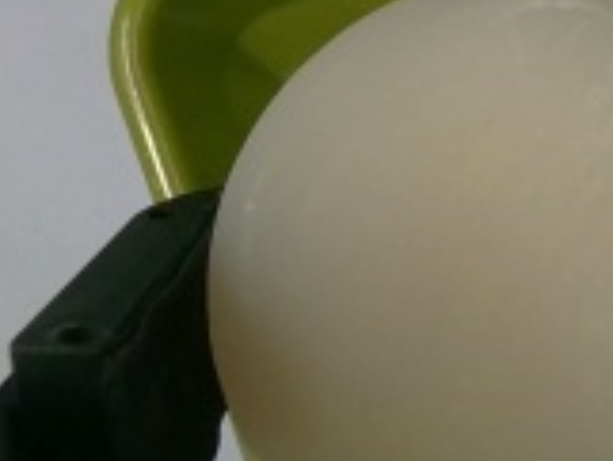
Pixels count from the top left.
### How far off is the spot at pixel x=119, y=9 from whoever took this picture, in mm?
Approx. 119 millimeters

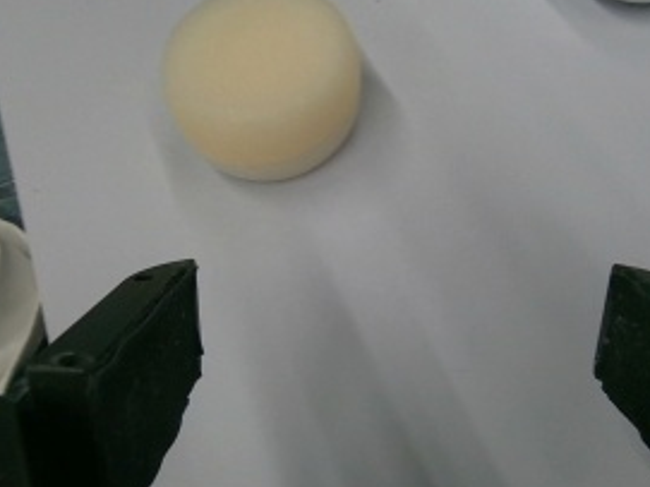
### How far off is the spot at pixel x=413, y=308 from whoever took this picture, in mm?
Approx. 157 millimeters

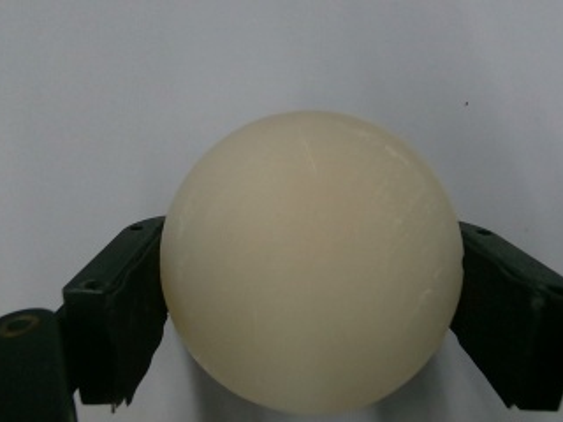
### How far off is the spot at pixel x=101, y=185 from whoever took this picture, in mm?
Approx. 118 millimeters

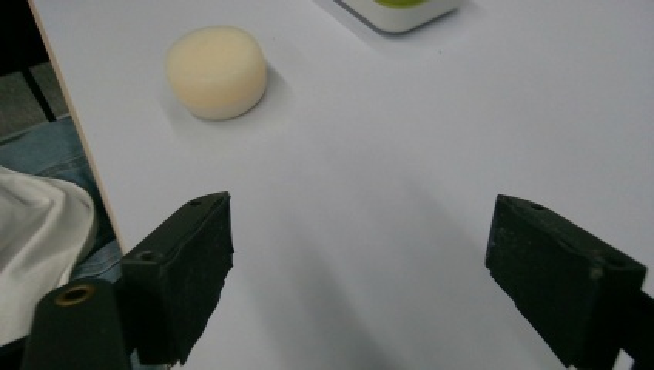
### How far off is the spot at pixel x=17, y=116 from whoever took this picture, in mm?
Approx. 1064 millimeters

